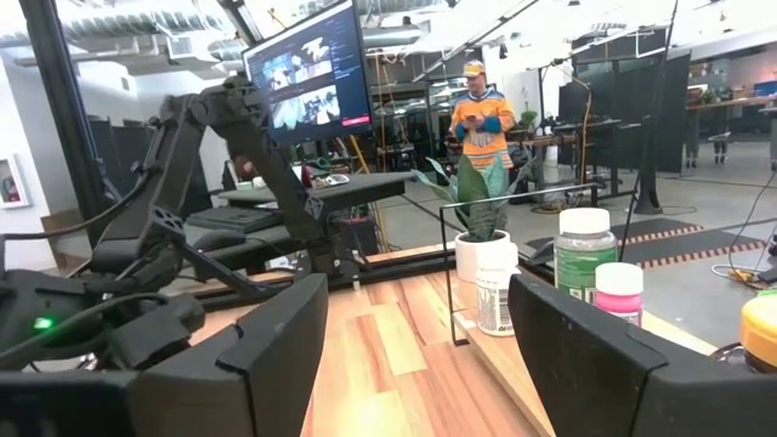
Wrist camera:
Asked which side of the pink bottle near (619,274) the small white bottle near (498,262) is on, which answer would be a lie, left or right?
right
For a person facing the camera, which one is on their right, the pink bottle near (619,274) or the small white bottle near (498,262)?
the small white bottle
